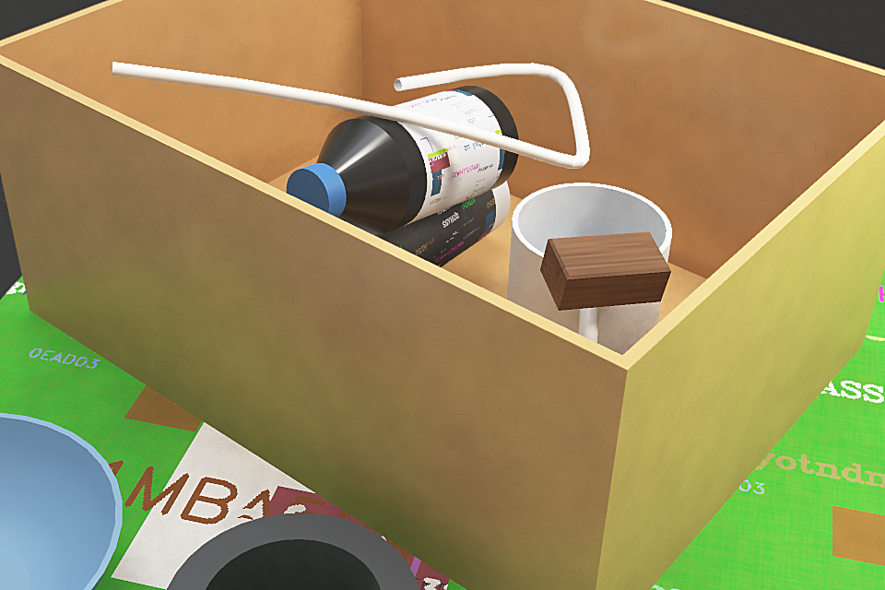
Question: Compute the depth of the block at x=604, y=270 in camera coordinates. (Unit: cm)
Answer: 61.4

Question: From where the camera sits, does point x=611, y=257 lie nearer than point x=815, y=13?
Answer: yes

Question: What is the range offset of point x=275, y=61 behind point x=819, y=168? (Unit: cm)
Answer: 12.5

